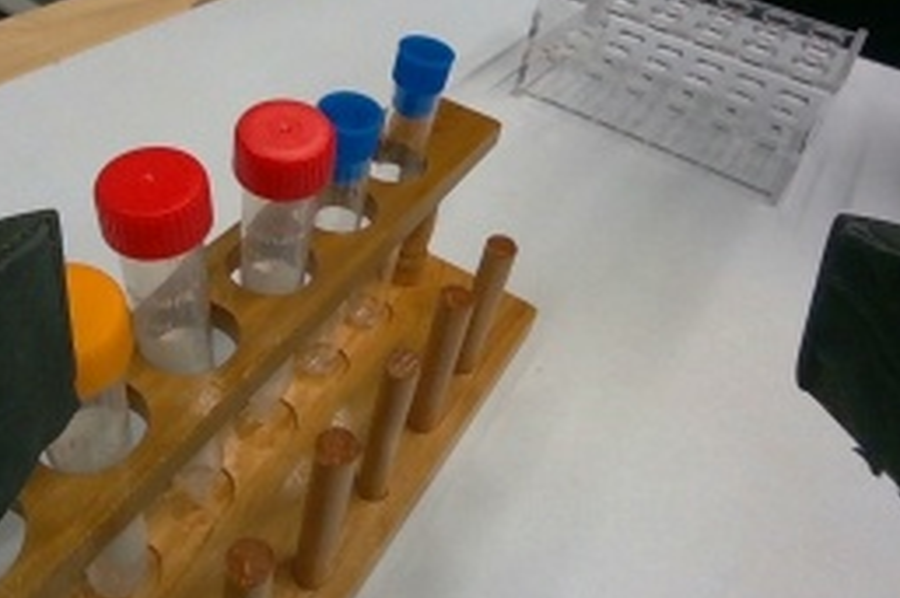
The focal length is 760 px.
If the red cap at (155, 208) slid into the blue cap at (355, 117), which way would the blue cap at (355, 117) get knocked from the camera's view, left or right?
right
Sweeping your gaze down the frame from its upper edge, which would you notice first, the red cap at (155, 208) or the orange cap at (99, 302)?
the red cap
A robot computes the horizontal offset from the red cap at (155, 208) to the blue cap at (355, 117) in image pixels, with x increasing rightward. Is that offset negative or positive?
positive
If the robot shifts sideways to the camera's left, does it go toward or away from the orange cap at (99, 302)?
toward
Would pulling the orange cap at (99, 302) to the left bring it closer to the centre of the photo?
no
